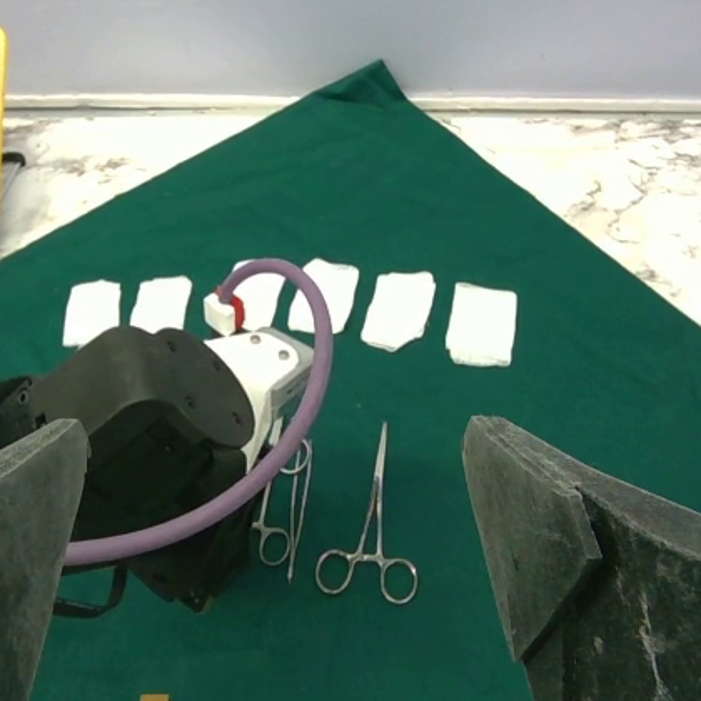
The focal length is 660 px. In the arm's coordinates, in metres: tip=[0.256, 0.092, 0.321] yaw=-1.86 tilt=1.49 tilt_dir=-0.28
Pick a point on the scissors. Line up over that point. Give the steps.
Scissors: pixel (358, 556)
Going straight down, the gripper lands at: (375, 662)
Gap right in the image ~ -0.006 m
Gap up in the image ~ 0.064 m
Image right, in the arm's axes = (cos(yaw), sin(yaw)) = (cos(-1.86), sin(-1.86)) = (-0.285, -0.958)
Image up, in the arm's axes = (-sin(yaw), cos(yaw)) = (0.958, -0.285)
Move = gap right * image right + gap up * image up = -0.006 * (-0.285, -0.958) + 0.064 * (0.958, -0.285) = (0.063, -0.012) m
Goal = tip + move = (0.256, 0.092) + (0.063, -0.012) = (0.319, 0.080) m
Distance to move = sqrt(0.063**2 + (-0.012)**2) = 0.064 m
Lined up before the move (within 0.02 m)? 0.064 >= 0.02, so no
